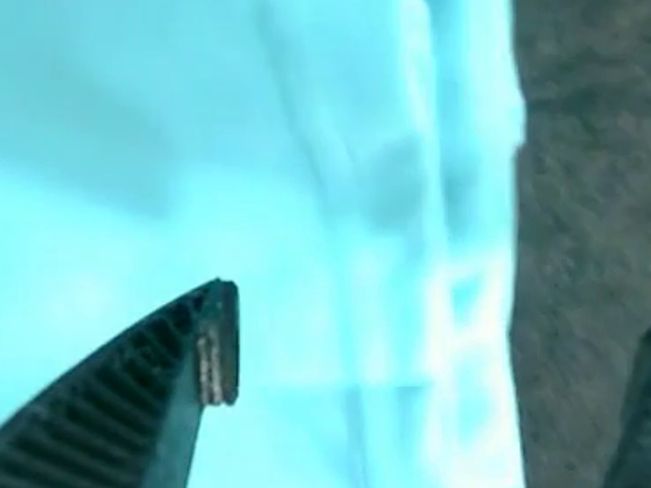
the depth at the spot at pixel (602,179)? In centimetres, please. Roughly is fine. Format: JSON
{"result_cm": 16}

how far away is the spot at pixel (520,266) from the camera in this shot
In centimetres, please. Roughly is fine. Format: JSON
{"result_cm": 17}

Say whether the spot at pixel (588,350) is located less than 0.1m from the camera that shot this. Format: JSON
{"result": false}

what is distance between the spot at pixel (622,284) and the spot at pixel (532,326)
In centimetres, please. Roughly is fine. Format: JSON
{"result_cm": 2}

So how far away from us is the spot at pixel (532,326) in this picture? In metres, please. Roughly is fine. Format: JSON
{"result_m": 0.18}

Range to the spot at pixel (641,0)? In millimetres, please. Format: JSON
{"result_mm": 146}

